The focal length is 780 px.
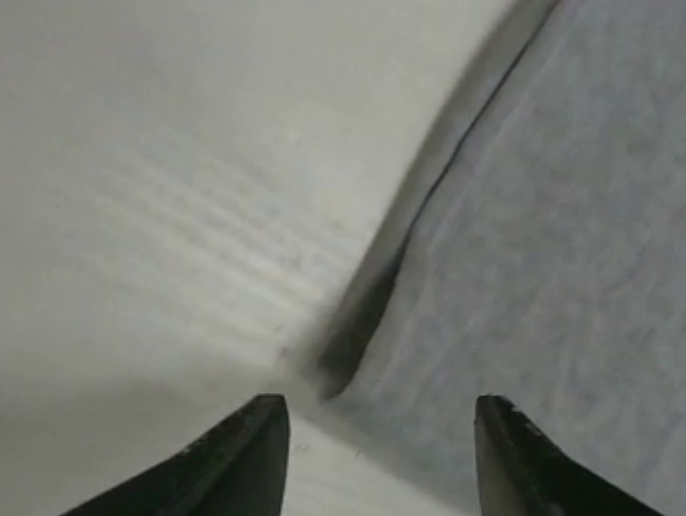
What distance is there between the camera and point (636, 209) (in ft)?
0.797

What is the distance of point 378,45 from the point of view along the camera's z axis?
7.77 inches

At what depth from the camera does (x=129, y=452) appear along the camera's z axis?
0.553 feet

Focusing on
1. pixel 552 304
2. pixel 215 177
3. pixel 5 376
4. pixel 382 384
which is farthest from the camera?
pixel 552 304

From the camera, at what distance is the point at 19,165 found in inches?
6.27

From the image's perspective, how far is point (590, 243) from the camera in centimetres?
23.3

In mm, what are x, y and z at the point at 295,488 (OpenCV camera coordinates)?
(-11, 56, 187)

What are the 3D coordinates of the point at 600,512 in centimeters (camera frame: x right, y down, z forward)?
(2.9, 2.8, 8.3)

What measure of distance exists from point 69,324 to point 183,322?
0.078 ft

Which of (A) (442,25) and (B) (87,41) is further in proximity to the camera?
(A) (442,25)

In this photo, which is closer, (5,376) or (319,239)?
(5,376)

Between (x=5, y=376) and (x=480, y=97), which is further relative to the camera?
(x=480, y=97)

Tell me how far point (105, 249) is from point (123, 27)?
4.6 centimetres

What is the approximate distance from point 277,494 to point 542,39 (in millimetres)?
148

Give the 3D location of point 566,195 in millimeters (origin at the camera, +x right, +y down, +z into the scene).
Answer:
(66, -18, 228)

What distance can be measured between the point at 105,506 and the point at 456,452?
135 millimetres

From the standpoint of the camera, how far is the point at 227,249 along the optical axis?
0.588ft

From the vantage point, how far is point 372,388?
7.77 inches

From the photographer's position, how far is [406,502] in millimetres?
202

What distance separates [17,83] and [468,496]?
0.150 m

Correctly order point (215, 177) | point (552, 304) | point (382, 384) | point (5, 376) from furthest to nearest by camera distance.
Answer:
point (552, 304) > point (382, 384) > point (215, 177) > point (5, 376)

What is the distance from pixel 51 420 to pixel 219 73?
3.23 inches

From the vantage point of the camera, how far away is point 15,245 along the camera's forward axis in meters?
0.159
